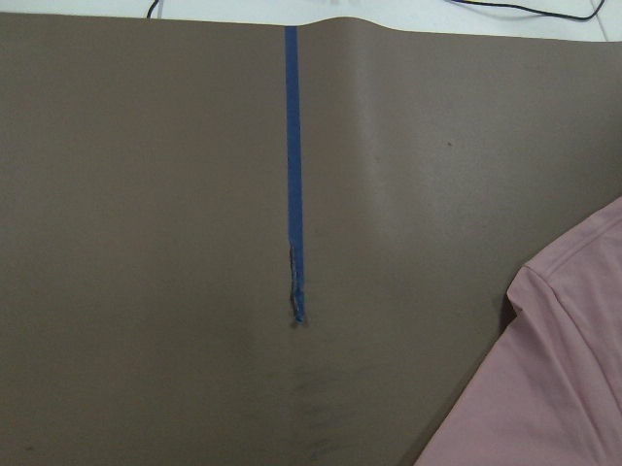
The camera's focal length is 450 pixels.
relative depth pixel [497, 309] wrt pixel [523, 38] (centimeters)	-10
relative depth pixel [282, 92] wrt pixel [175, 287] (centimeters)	7
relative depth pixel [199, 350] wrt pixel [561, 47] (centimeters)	-13
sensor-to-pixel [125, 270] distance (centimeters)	29
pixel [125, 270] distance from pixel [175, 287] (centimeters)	3
